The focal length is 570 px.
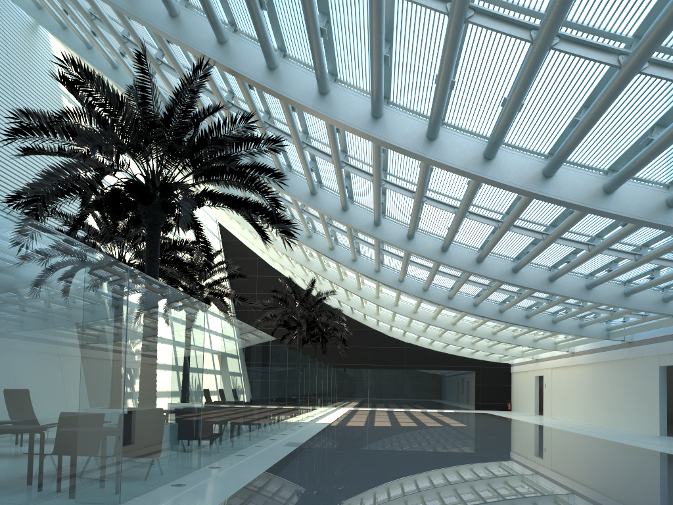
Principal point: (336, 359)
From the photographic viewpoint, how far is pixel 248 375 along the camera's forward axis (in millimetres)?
12388

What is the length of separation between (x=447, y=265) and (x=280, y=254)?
1969cm

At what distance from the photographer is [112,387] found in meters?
6.06

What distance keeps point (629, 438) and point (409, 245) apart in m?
9.05

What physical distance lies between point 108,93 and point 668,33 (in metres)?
7.66

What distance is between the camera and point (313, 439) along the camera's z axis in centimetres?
1515

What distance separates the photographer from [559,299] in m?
16.9

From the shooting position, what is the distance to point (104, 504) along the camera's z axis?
593 cm

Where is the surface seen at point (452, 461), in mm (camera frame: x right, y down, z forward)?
(2237, 1980, 11048)

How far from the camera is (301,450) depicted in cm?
1243

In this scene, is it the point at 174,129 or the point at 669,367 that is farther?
the point at 669,367

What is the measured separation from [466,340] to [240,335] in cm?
2332

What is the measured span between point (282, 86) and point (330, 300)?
30488 mm

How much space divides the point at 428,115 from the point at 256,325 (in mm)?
20185

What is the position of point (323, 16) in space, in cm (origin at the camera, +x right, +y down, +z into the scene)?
(-18, -467, 783)

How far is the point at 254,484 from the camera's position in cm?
806

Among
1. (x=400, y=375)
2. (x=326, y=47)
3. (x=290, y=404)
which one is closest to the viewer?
(x=326, y=47)

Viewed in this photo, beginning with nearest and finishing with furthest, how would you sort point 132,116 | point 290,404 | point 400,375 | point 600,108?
point 600,108 → point 132,116 → point 290,404 → point 400,375

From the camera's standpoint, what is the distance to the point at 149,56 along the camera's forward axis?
12489 mm

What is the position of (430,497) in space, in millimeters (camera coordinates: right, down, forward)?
(1202, 1774, 7354)

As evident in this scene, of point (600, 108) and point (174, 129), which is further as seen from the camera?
point (174, 129)

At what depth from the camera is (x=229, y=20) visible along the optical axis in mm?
9439

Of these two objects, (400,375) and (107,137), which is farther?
(400,375)
